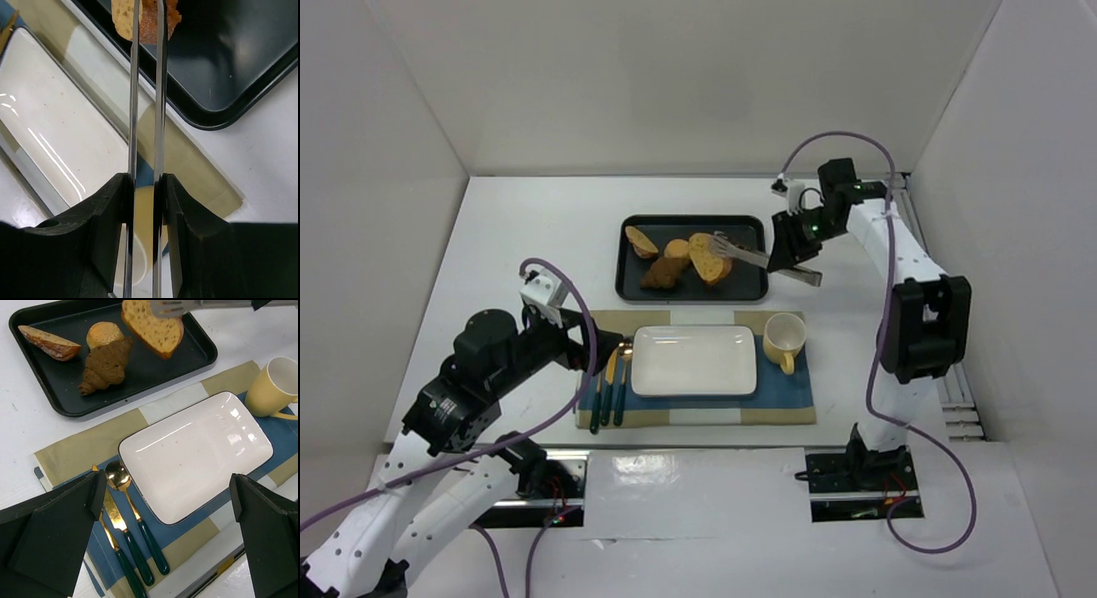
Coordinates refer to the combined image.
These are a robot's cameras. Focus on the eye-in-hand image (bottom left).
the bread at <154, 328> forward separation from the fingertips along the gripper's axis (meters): 0.338
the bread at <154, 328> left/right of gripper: left
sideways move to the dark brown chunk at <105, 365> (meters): left: 0.114
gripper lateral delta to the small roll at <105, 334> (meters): left: 0.124
